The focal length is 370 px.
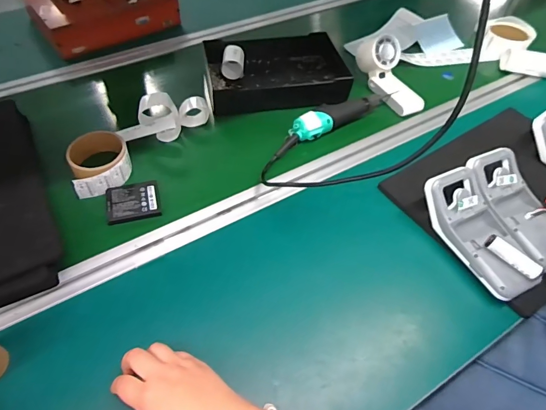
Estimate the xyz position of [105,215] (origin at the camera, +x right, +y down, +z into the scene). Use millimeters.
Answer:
(-236, 15, 513)

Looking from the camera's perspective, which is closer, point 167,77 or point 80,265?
point 80,265

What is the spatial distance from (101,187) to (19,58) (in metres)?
0.478

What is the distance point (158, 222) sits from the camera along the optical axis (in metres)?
0.515

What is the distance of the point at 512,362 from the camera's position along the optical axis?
0.559 metres

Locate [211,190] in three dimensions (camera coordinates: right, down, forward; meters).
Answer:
(-0.098, -0.023, 0.586)

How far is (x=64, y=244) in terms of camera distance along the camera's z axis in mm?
455

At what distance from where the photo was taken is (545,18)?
5.686 feet

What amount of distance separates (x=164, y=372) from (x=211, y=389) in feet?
0.151

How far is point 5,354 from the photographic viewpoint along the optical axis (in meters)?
0.382

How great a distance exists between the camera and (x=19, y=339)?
401 millimetres

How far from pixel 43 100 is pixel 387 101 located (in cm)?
61.7

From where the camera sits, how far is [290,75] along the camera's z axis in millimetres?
739

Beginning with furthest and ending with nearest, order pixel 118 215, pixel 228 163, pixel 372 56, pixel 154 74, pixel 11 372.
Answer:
pixel 154 74 > pixel 372 56 > pixel 228 163 > pixel 118 215 > pixel 11 372

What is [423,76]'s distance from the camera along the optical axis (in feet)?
2.566

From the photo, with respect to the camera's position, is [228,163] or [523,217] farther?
[228,163]

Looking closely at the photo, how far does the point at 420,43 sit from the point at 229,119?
48.0cm

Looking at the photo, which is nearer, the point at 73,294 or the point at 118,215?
the point at 73,294

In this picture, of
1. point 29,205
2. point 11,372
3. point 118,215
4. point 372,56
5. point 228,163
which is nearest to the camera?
point 11,372

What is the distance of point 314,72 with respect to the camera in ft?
2.442

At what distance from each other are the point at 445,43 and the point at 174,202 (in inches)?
27.64

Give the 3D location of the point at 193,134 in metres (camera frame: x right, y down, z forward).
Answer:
(-0.138, -0.120, 0.632)

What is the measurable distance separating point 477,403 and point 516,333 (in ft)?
0.385
